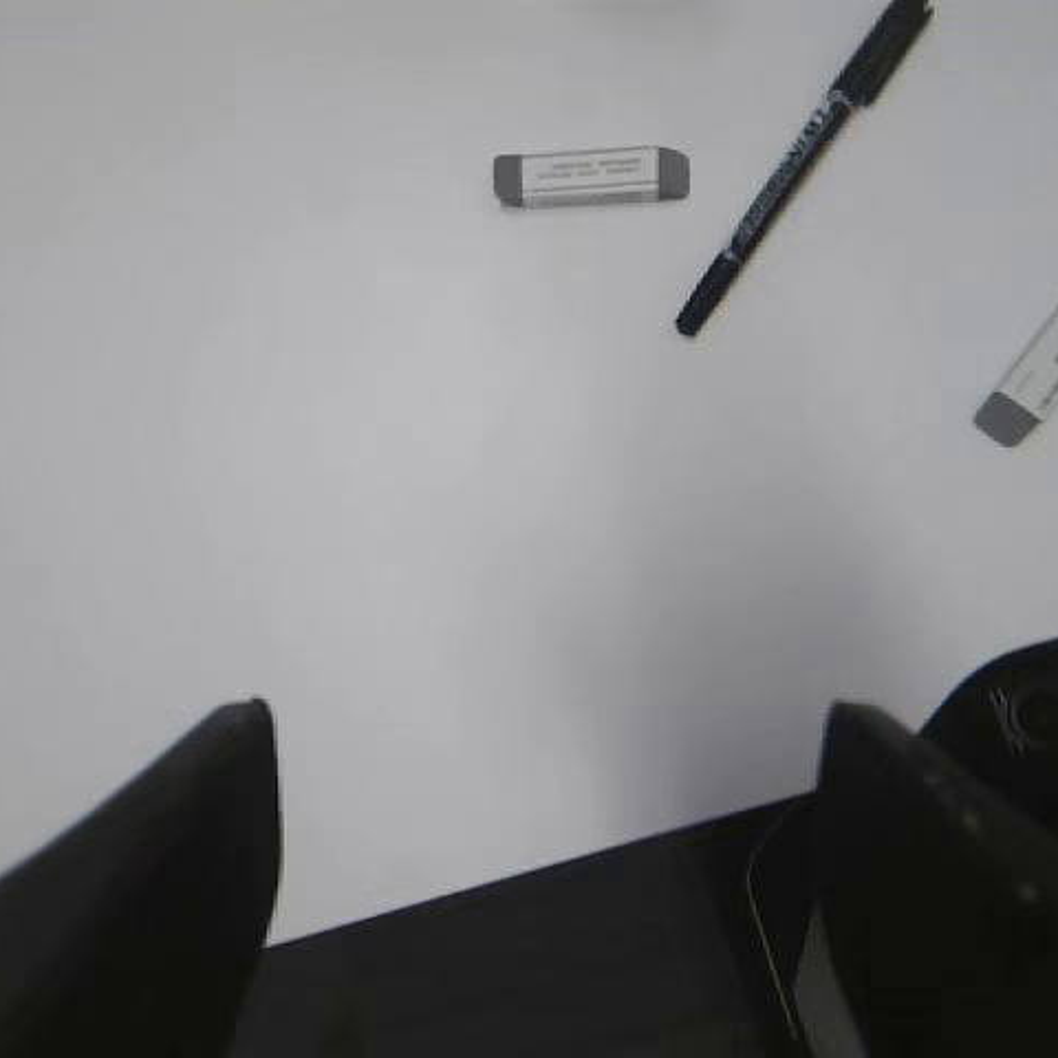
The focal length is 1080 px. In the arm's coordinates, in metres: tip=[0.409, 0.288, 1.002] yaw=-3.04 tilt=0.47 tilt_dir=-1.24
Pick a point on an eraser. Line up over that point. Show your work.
Eraser: pixel (622, 175)
Where the gripper would land: (610, 663)
Error right in the picture ~ 0.004 m
Error up in the picture ~ 0.160 m
Picture right, in the arm's axes = (cos(yaw), sin(yaw)) = (cos(-3.04), sin(-3.04)) = (-0.995, -0.101)
Picture up, in the arm's axes = (-sin(yaw), cos(yaw)) = (0.101, -0.995)
Move = error right * picture right + error up * picture up = 0.004 * (-0.995, -0.101) + 0.160 * (0.101, -0.995) = (0.012, -0.160) m
Target = tip + move = (0.409, 0.288) + (0.012, -0.160) = (0.421, 0.128) m
Distance to move = sqrt(0.012**2 + (-0.160)**2) = 0.160 m
Already lined up (within 0.02 m)? 0.160 >= 0.02, so no
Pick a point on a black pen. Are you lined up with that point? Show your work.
Black pen: pixel (882, 49)
Where the gripper would land: (610, 663)
Error right in the picture ~ 0.088 m
Error up in the picture ~ 0.200 m
Picture right, in the arm's axes = (cos(yaw), sin(yaw)) = (cos(-3.04), sin(-3.04)) = (-0.995, -0.101)
Picture up, in the arm's axes = (-sin(yaw), cos(yaw)) = (0.101, -0.995)
Move = error right * picture right + error up * picture up = 0.088 * (-0.995, -0.101) + 0.200 * (0.101, -0.995) = (-0.067, -0.208) m
Target = tip + move = (0.409, 0.288) + (-0.067, -0.208) = (0.342, 0.080) m
Distance to move = sqrt((-0.067)**2 + (-0.208)**2) = 0.219 m
Lined up (within 0.02 m)? 0.219 >= 0.02, so no
